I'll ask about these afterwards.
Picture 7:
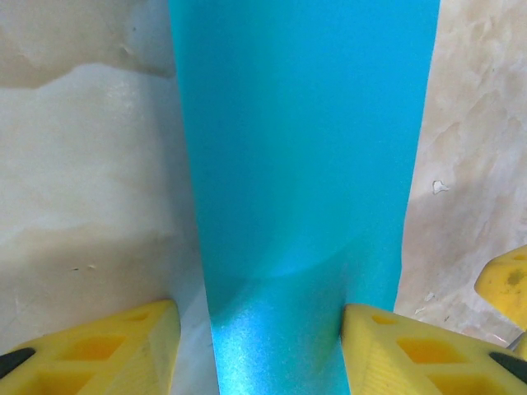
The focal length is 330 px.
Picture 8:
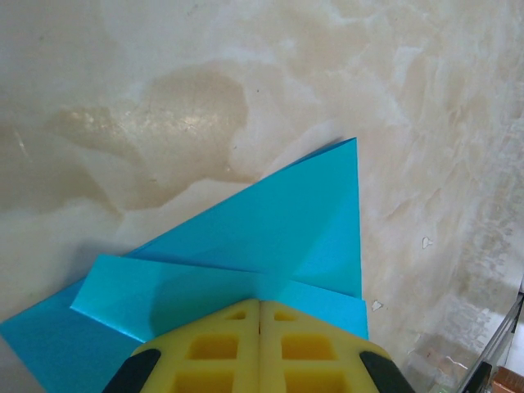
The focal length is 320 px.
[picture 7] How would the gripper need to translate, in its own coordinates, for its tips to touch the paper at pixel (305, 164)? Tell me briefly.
1.0cm to the right, 4.6cm up and 0.4cm forward, gripper frame.

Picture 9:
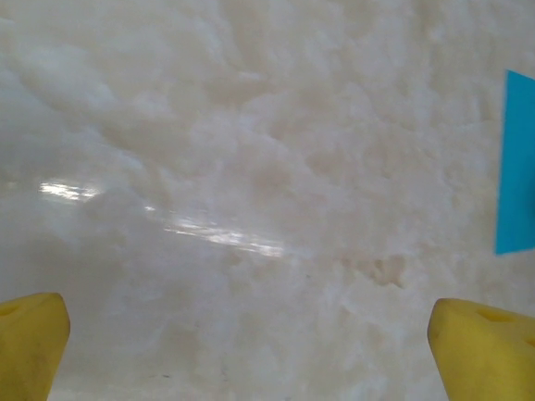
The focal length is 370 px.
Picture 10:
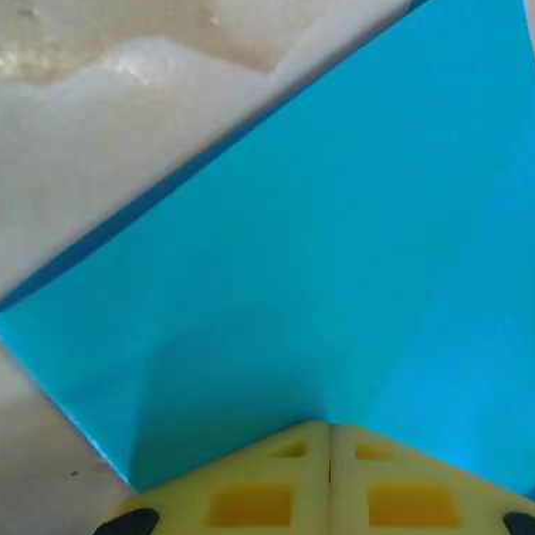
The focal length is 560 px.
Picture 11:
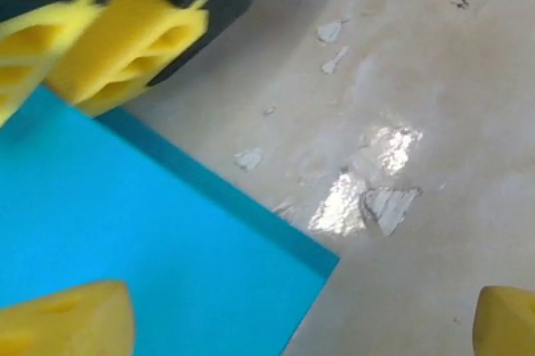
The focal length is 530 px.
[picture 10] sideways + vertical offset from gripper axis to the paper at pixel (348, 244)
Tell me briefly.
Needs 0.3cm to the right and 3.5cm up to point at the paper at pixel (348, 244).

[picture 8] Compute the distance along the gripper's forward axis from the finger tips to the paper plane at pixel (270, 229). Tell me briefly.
0.8cm forward.

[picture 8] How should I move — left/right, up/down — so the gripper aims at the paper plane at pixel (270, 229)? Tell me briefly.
Move 0.3cm to the right and 2.5cm up.

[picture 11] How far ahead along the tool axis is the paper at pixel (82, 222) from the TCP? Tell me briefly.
Approximately 2.9cm.

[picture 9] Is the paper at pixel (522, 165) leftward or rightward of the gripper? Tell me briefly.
Right, that's it.

